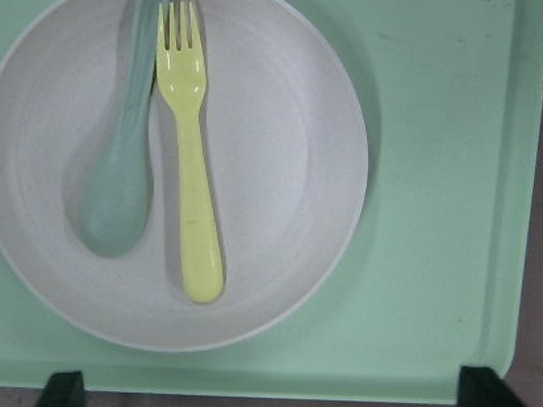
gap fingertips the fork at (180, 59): 0.197m.
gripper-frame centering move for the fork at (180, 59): Left 0.034m, up 0.094m.
